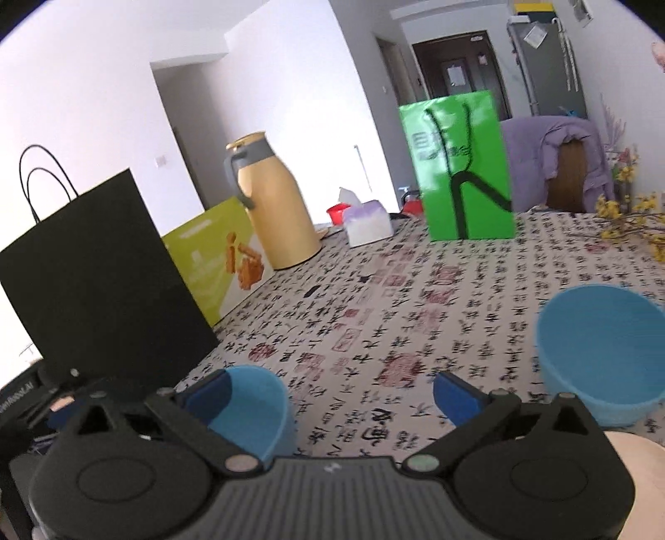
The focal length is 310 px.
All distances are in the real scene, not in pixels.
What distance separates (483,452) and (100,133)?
298.3 centimetres

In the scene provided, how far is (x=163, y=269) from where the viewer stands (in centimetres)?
42.9

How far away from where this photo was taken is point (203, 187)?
408.7 cm

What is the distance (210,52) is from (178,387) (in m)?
3.707

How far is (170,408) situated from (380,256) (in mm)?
577

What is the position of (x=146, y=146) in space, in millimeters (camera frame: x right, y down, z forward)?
(-1675, -1380, 2137)

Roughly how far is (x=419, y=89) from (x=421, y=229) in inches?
170.27

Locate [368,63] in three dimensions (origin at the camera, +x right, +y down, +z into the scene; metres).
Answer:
(0.356, -2.398, 2.437)

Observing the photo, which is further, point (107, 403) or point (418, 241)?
point (418, 241)

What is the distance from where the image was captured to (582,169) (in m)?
0.776

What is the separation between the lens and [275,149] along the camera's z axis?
10.388ft

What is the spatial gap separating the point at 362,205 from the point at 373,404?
0.485m

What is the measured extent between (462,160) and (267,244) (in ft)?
1.492

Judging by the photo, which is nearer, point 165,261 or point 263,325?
point 165,261

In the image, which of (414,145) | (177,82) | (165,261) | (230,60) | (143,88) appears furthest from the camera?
(177,82)

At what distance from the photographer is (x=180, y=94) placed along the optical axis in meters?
3.220

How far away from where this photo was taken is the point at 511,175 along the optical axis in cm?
95.4

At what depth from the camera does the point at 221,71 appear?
2786 millimetres

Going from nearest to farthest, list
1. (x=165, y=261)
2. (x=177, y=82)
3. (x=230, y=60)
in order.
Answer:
1. (x=165, y=261)
2. (x=230, y=60)
3. (x=177, y=82)

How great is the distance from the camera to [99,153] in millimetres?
1796

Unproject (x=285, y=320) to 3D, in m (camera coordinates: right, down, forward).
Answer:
(-0.082, 0.033, 0.519)

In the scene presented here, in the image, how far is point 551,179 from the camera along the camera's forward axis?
2.881 ft

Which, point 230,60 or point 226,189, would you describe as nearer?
point 230,60
